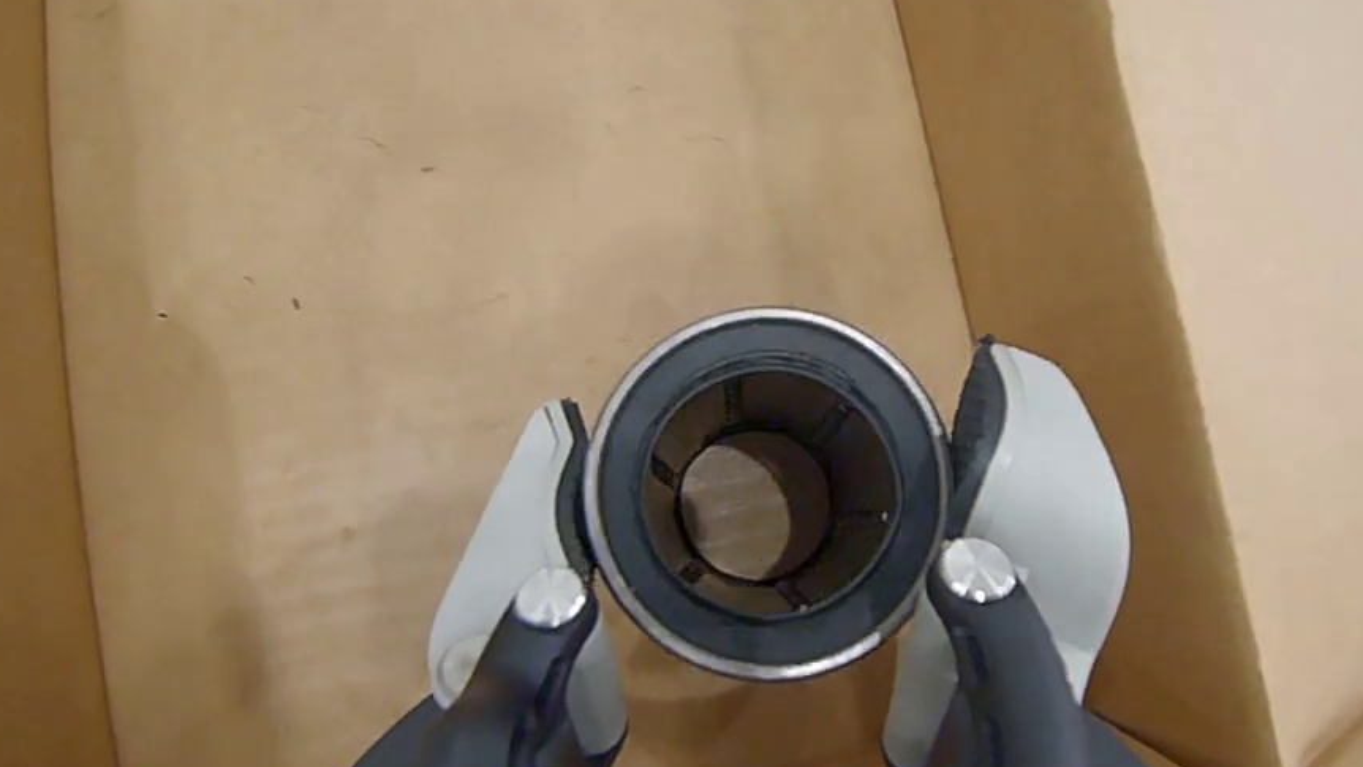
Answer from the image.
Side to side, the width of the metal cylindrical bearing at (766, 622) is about 4.9 cm.
